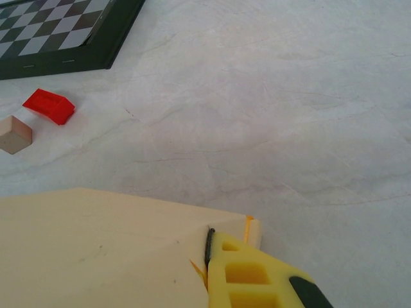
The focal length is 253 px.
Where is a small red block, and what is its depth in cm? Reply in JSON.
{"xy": [49, 106], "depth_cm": 31.1}
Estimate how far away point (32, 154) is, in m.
0.308
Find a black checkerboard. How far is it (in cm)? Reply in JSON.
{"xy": [58, 32], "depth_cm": 36.9}
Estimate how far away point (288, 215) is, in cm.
18.7
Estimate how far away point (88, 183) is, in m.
0.258
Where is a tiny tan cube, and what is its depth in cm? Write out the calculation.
Pixel: (14, 134)
Edge pixels: (16, 118), (16, 152)
Span in the image = 152 - 118 = 34 px
True span ≈ 4.3 cm
Depth = focal length × true span / span in the image = 253 × 4.3 / 34 = 32.0 cm
